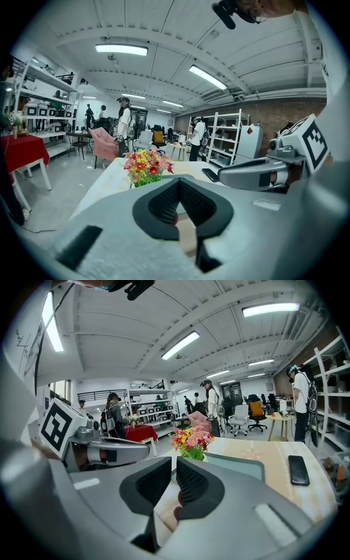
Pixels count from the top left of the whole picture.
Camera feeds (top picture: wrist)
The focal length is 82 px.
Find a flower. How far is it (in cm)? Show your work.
Position in the image: (146, 164)
Edge pixels: (127, 171), (170, 159)
Size in the image = sqrt((170 - 127)**2 + (171 - 159)**2) = 45 px
Real size ~ 12.5 cm
Depth = focal length * real size / size in the image = 82 * 12.5 / 45 = 22.8 cm
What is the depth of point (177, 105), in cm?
436.5
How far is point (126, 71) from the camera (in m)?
2.200
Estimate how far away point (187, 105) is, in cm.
516.7
